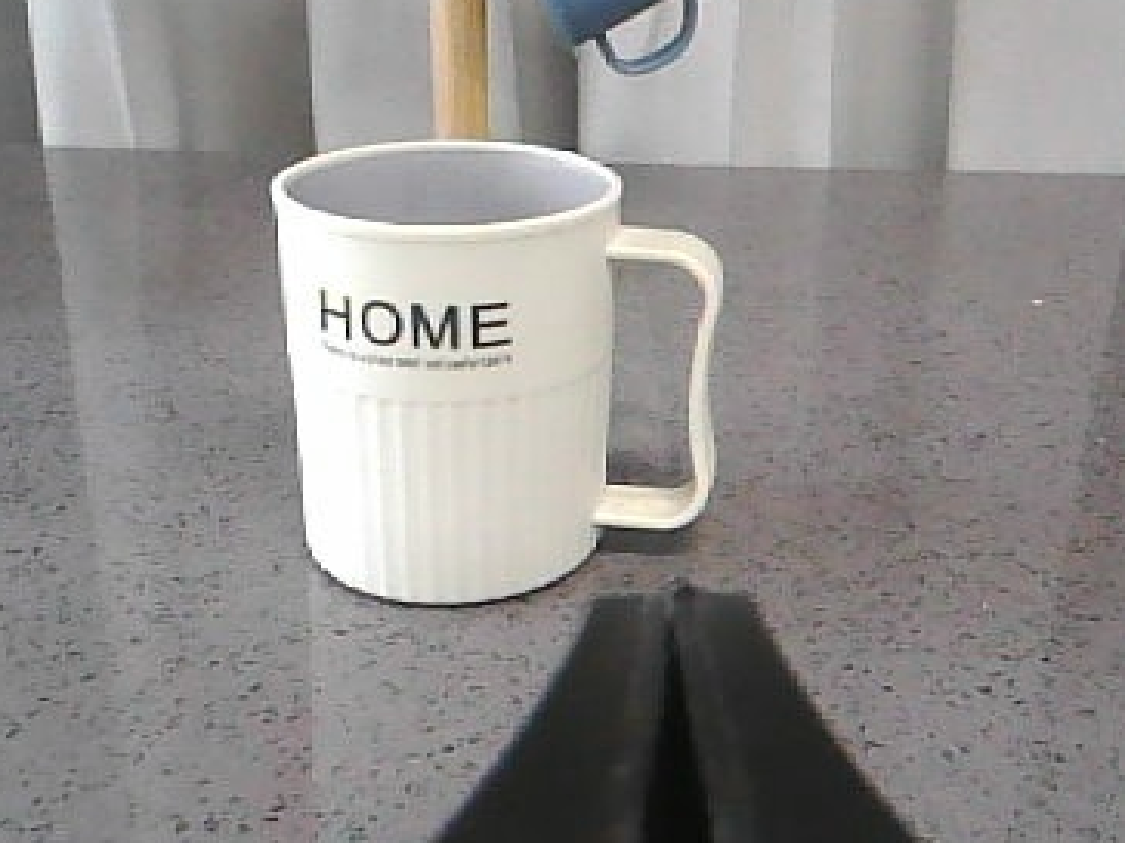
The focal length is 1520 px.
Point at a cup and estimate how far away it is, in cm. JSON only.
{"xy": [443, 264], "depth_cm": 33.4}
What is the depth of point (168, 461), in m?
0.444
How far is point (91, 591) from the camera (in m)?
0.376
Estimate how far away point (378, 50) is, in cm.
75.5
